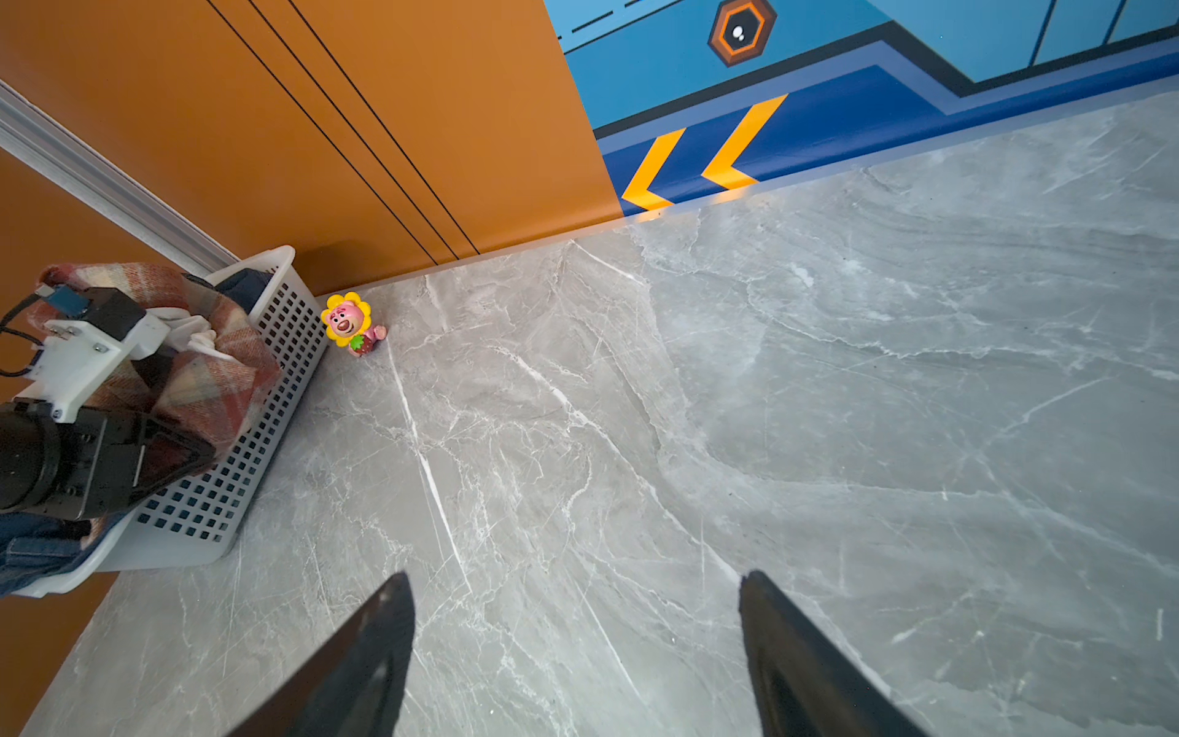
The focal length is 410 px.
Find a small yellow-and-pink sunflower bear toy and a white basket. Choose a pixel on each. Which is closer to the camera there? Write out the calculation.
Small yellow-and-pink sunflower bear toy: pixel (346, 315), depth: about 46.6 cm
White basket: pixel (178, 530), depth: about 36.3 cm
Compare the depths: 36.3 < 46.6
Closer to the camera: white basket
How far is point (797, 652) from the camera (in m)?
0.070
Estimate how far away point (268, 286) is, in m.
0.446
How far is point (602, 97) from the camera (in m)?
0.367
